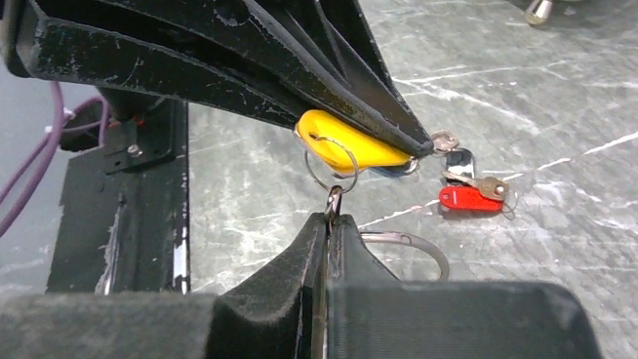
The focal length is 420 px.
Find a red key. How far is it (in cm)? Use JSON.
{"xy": [468, 197], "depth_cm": 32.4}
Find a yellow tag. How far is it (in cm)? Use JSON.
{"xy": [348, 139], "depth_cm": 13.5}
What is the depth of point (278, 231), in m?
0.343
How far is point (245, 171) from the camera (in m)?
0.392
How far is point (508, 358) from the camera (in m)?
0.030
